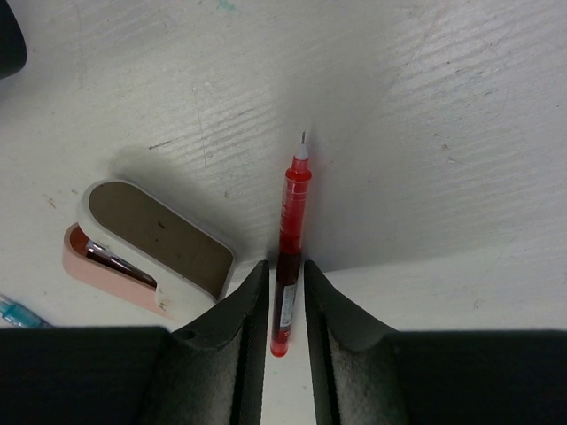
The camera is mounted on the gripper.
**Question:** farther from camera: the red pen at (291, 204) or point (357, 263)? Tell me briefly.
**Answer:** Point (357, 263) lies farther out.

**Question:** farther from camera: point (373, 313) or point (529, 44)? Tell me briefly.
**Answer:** Point (373, 313) lies farther out.

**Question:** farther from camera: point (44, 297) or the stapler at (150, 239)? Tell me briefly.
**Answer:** Point (44, 297) lies farther out.

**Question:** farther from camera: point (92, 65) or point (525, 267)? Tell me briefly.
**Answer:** Point (525, 267) lies farther out.

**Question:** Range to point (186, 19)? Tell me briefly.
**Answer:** It's 9.7 cm away.

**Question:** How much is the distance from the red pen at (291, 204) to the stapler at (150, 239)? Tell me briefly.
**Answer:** approx 5.2 cm

